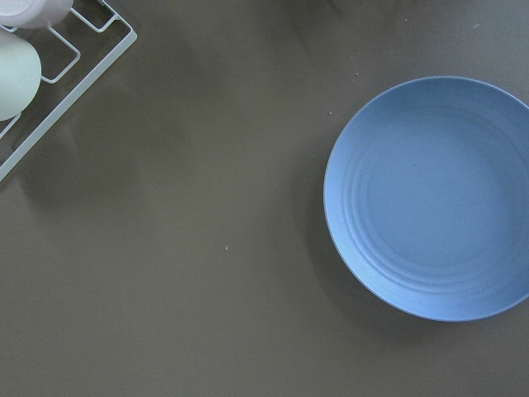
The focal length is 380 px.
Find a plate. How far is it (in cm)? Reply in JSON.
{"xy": [439, 199], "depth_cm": 37.7}
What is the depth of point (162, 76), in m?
0.407
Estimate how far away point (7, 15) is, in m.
0.270
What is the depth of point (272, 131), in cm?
39.6
